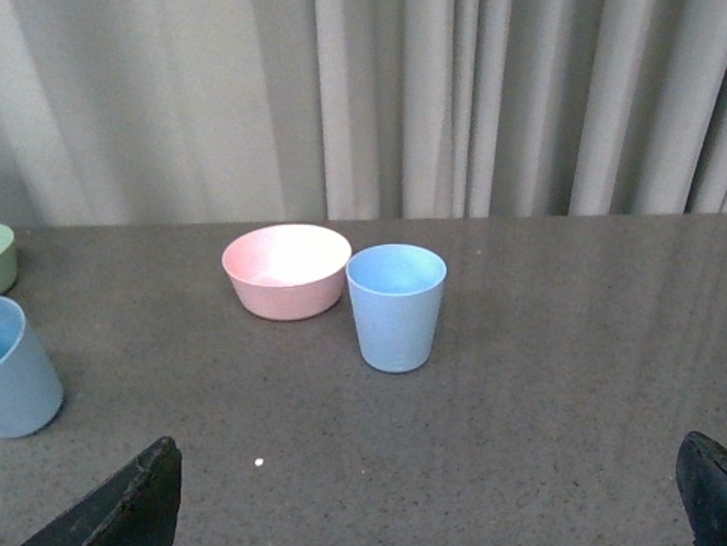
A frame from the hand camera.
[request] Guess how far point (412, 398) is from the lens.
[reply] 45.3 centimetres
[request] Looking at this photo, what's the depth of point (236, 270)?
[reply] 57.2 centimetres
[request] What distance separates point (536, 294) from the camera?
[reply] 58.2 centimetres
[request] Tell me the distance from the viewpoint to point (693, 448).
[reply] 9.3 centimetres
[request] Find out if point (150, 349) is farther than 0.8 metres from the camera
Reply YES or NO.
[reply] NO
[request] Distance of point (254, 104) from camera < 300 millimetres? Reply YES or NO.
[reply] NO
